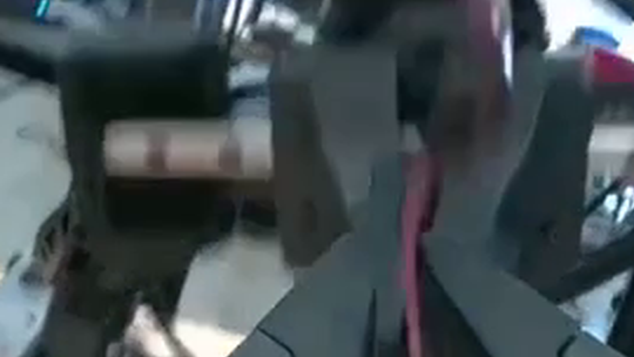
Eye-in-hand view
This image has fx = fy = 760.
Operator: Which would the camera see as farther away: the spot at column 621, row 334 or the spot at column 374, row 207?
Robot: The spot at column 621, row 334
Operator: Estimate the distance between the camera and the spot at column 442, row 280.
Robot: 0.092 metres
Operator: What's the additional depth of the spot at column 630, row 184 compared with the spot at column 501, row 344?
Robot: 0.123 metres
